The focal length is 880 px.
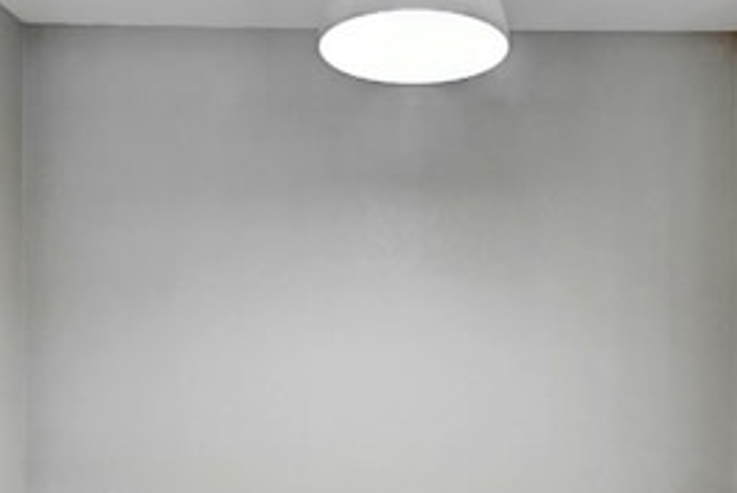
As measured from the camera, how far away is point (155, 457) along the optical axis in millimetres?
3904

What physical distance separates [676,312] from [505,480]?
1080mm

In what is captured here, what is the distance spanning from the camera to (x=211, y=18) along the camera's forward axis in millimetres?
3884

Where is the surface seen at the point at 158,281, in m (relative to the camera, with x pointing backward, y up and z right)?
(-3.96, -0.17, -0.94)

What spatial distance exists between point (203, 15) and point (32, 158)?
101cm

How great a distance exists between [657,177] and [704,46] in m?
0.63

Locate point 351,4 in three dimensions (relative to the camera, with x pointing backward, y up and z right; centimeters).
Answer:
(-211, 56, -4)

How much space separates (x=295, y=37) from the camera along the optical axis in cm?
404

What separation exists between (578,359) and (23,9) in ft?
9.26

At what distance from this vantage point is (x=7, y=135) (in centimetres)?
386

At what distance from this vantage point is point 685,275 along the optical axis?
3.91m

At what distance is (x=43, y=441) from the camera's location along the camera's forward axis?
393 cm

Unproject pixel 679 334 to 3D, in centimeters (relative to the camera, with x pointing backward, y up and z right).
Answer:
(-388, -40, 140)

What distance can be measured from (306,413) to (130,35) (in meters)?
1.86

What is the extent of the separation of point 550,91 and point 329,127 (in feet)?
3.31

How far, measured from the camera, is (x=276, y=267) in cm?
394

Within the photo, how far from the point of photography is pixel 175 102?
4028 millimetres

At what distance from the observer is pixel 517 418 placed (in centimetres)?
387
